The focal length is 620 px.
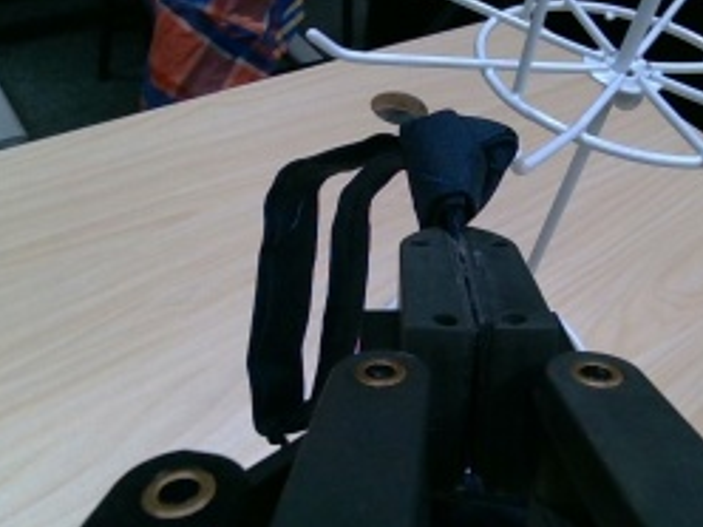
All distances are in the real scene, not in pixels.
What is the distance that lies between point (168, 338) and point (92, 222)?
107mm

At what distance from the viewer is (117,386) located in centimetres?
33.2

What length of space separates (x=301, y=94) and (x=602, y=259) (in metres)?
0.280

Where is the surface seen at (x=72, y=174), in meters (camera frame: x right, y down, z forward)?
(-0.187, -0.060, 0.436)

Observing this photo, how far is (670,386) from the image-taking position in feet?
1.189

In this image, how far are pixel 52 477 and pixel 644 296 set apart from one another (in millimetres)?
371

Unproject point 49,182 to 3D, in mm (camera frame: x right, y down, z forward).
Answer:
(-198, -53, 429)

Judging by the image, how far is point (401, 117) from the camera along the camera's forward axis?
52.3cm

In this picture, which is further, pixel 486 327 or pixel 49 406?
pixel 49 406

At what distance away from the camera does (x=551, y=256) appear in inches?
16.85

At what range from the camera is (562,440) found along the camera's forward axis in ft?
0.230

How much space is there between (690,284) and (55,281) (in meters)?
0.420

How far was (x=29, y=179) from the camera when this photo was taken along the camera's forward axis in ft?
1.409

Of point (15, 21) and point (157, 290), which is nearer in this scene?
point (157, 290)

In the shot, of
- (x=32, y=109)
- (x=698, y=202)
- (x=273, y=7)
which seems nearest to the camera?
(x=698, y=202)

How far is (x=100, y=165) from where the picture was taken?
0.445m

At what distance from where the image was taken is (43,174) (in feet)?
1.423
